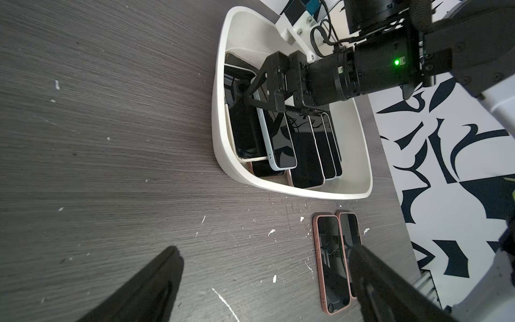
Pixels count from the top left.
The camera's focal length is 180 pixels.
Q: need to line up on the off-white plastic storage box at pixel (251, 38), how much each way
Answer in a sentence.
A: To line the gripper up with the off-white plastic storage box at pixel (251, 38), it should move 1.9 cm to the left and 11.8 cm up.
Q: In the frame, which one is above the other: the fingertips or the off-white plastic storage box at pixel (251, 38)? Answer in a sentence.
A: In the frame, the off-white plastic storage box at pixel (251, 38) is above the fingertips.
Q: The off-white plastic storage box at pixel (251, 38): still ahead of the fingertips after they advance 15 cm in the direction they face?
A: Yes
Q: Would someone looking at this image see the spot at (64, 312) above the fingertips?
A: No.
